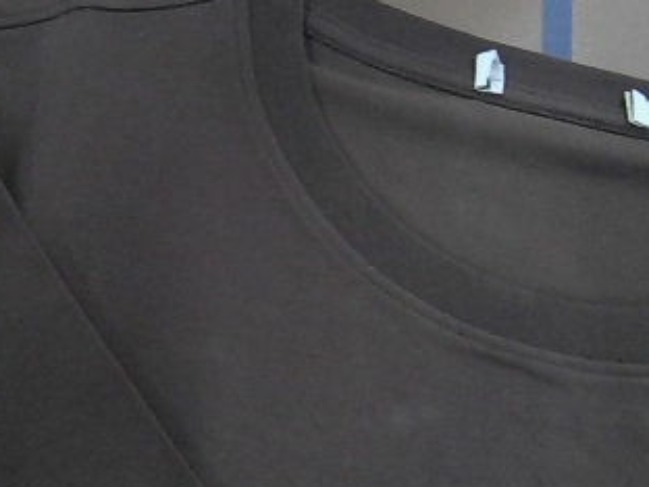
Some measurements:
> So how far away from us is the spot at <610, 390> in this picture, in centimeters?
Depth: 27.7 cm.
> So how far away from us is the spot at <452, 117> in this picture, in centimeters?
Depth: 29.9 cm.
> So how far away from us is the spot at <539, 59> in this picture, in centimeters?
Depth: 31.4 cm.
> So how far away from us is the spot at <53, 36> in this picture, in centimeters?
Depth: 27.5 cm.
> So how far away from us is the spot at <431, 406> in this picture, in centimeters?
Depth: 26.2 cm.
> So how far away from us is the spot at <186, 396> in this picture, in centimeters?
Depth: 24.6 cm.
